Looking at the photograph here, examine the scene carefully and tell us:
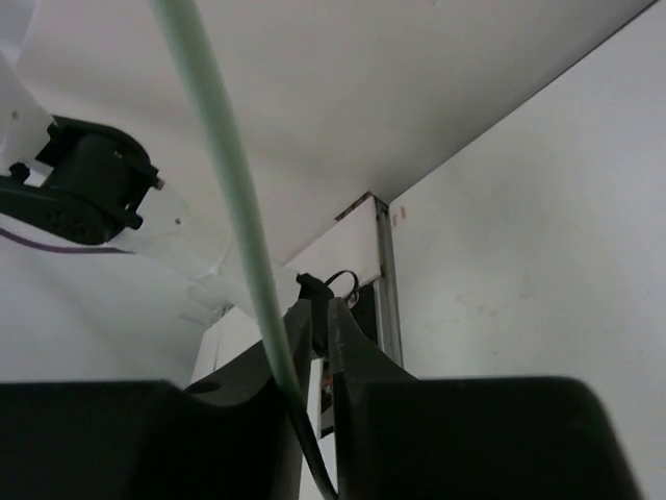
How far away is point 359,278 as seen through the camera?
0.637m

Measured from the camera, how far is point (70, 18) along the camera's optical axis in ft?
1.749

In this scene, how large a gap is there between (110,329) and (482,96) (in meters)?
1.006

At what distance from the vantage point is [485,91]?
2.068 ft

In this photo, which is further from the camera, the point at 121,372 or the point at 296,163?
the point at 121,372

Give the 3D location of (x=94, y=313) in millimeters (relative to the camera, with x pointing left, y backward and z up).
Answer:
(594, -1005, -148)

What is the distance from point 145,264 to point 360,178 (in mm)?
525

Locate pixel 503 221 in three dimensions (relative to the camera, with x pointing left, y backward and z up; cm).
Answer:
(-19.5, -47.7, 3.7)

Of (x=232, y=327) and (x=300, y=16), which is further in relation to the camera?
(x=232, y=327)

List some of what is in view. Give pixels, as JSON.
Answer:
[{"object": "cable", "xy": [224, 177]}]

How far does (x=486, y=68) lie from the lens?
0.606 metres

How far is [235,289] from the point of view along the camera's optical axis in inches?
16.91

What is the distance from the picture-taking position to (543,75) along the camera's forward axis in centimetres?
61.2

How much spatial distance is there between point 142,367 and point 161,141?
2.466ft

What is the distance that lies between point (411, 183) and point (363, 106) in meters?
0.175

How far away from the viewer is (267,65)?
0.598 metres

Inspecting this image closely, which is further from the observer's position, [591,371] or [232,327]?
[232,327]

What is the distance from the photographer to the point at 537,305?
39.2 centimetres
